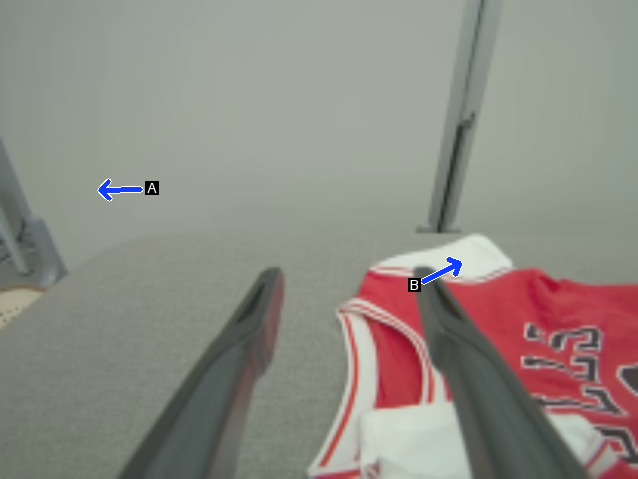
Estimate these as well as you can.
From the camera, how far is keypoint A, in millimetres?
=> Keypoint A sits about 813 millimetres away.
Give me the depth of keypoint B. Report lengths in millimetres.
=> The camera is 359 millimetres from keypoint B.
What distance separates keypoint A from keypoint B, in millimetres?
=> They're about 820 millimetres apart.
